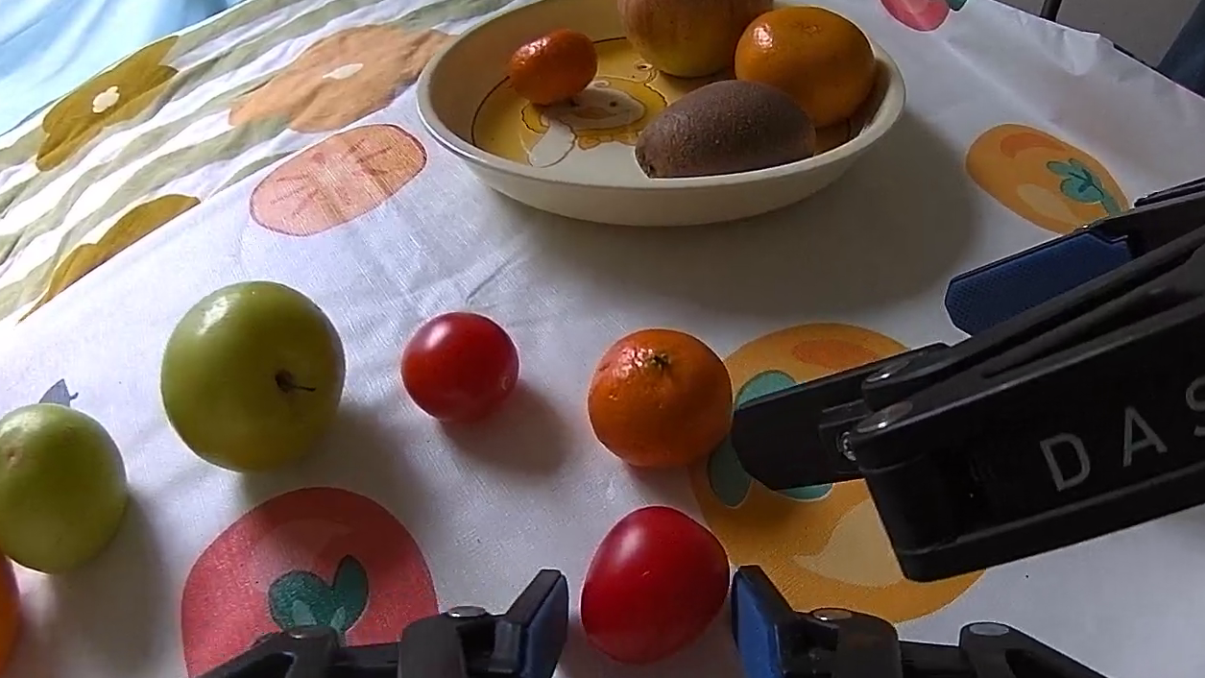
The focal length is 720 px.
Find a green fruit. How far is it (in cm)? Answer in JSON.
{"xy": [255, 358], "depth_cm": 16.4}
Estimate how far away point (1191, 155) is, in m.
0.24
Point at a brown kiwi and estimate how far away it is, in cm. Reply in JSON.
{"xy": [735, 124], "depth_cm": 22.0}
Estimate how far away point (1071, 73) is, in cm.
27.7
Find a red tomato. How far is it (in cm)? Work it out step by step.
Location: (655, 583)
Edge pixels: (607, 655), (696, 521)
Apparent size = √((696 - 607)² + (655 - 521)²) = 161 px
Real size ≈ 3.3 cm
Depth = focal length × real size / apparent size = 720 × 3.3 / 161 = 14.8 cm
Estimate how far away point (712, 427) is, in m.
0.18
